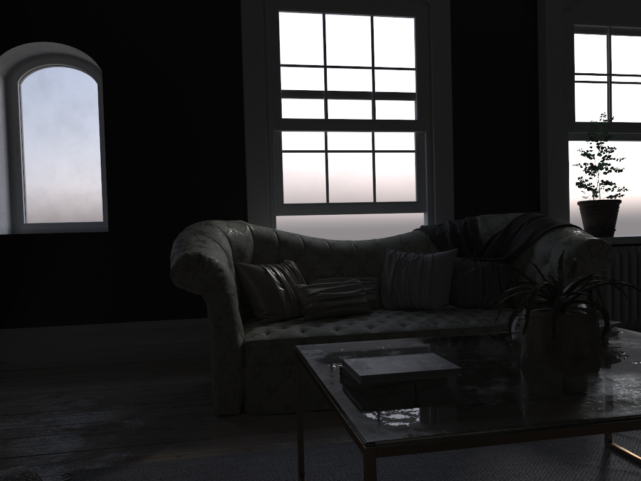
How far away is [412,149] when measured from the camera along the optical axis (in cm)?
500

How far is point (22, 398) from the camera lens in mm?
3633

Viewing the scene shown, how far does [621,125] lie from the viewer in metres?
5.30

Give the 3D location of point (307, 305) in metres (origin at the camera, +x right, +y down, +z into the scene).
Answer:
(-0.08, 0.36, 3.65)

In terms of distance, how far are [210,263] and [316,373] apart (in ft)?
4.80

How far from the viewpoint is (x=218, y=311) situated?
3112 millimetres

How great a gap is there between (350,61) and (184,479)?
3.70m

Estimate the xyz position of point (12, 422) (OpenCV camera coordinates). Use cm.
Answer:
(-174, 97, 314)

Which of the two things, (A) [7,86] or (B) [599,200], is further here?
(B) [599,200]

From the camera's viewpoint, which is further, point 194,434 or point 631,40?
point 631,40

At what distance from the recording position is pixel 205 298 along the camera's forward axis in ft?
10.2

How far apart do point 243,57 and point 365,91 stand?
42.6 inches

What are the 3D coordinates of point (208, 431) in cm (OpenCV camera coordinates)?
(-58, 94, 290)

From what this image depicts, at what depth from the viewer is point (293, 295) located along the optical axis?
3.74 metres

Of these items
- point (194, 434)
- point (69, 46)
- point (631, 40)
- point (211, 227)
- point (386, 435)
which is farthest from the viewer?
point (631, 40)

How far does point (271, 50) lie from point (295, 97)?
43cm

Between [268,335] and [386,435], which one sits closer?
[386,435]

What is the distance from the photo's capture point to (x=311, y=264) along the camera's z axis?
417cm

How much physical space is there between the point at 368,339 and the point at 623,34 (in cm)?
420

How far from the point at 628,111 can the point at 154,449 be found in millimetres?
5161

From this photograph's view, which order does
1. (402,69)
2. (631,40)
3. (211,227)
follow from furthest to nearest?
1. (631,40)
2. (402,69)
3. (211,227)

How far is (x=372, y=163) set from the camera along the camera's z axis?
16.2 ft

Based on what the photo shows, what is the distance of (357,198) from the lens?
492 centimetres
